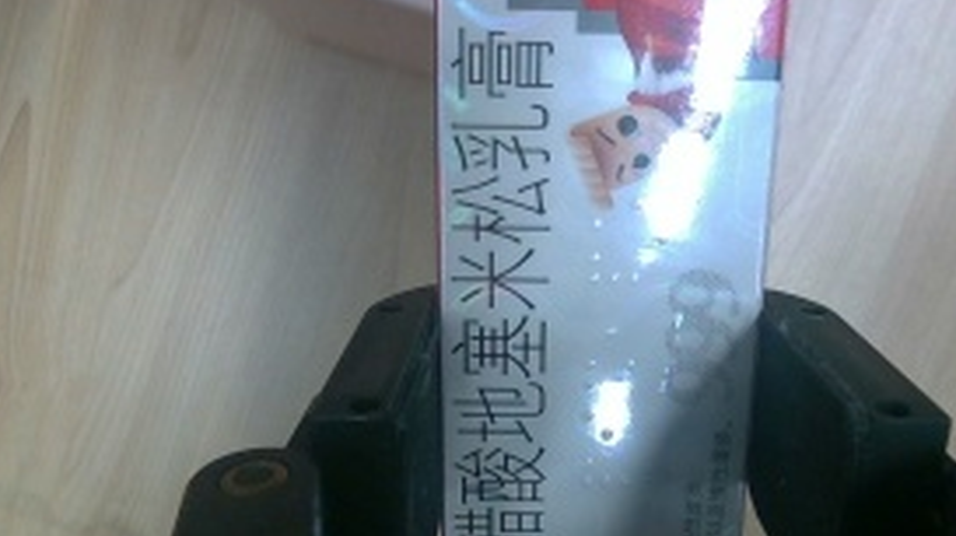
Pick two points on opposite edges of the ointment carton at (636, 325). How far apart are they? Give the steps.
Physical span ≈ 3.8 cm
Opposite edges: (442, 325), (754, 325)
Apparent span = 754 - 442 = 312 px
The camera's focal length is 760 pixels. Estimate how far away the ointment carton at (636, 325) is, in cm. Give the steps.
Depth = focal length * physical span / apparent span = 760 * 3.8 / 312 = 9.3 cm
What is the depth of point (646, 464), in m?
0.095
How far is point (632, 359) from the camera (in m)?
0.093
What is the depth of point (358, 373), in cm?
8.2
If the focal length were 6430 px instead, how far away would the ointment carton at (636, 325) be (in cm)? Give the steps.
Depth = focal length * physical span / apparent span = 6430 * 3.8 / 312 = 78.3 cm
